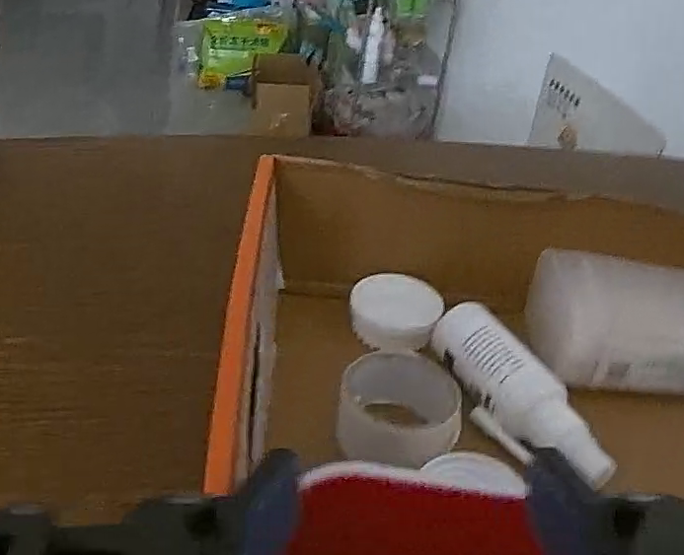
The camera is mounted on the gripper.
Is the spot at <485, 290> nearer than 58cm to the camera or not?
Yes
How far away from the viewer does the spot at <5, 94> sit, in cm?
250.9
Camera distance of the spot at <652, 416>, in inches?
11.8
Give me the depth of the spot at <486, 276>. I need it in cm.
34.1
